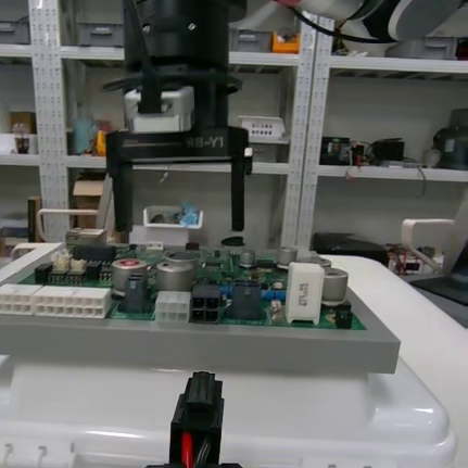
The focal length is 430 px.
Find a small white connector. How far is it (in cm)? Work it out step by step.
Position in the image: (166, 306)
Opposite edges: (155, 306), (189, 306)
Span in the image = 189 - 155 = 34 px
Actual span ≈ 1.5 cm
Depth = focal length × actual span / span in the image = 430 × 1.5 / 34 = 19.0 cm
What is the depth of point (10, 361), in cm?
20.5
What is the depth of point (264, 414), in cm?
19.0
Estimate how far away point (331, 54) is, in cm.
229.3
